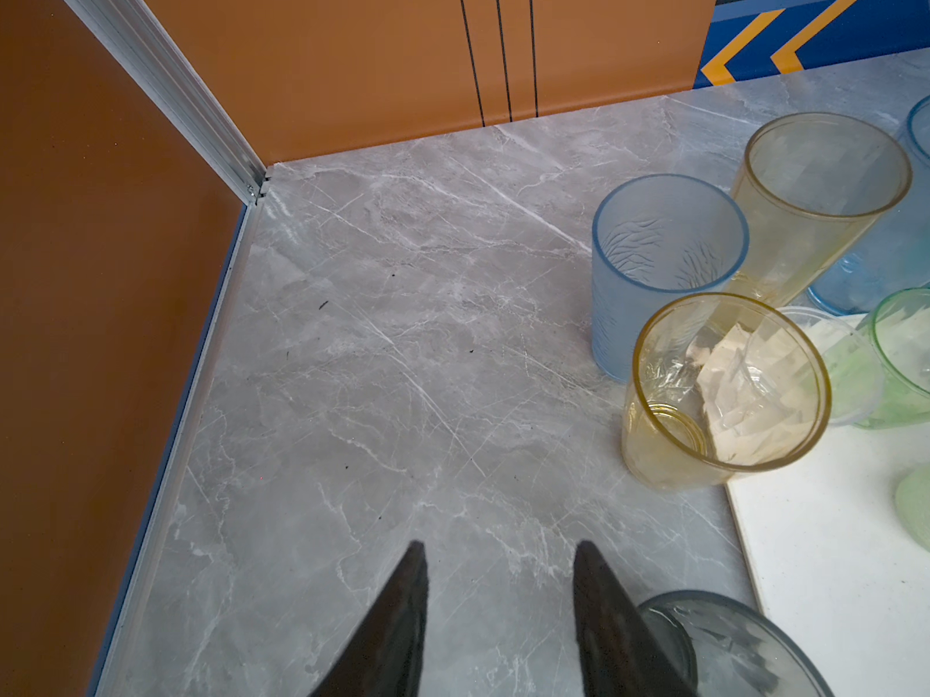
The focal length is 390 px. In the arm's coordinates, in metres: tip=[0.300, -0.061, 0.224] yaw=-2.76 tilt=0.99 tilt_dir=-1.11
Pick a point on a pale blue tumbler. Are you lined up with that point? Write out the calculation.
Pale blue tumbler: pixel (668, 223)
Where the gripper would land if it went straight down: (534, 577)
Gap right in the image ≈ 0.105 m
Gap up in the image ≈ 0.192 m
Image right, in the arm's axes = (cos(yaw), sin(yaw)) = (cos(-2.76), sin(-2.76)) = (-0.928, -0.372)
Image up, in the arm's axes = (-sin(yaw), cos(yaw)) = (0.372, -0.928)
Move = gap right × image right + gap up × image up = 0.105 × (-0.928, -0.372) + 0.192 × (0.372, -0.928) = (-0.026, -0.217) m
Goal = tip + move = (0.300, -0.061) + (-0.026, -0.217) = (0.274, -0.278) m
Distance to move = √((-0.026)² + (-0.217)²) = 0.219 m
Lined up (within 0.02 m)? 0.219 ≥ 0.02, so no
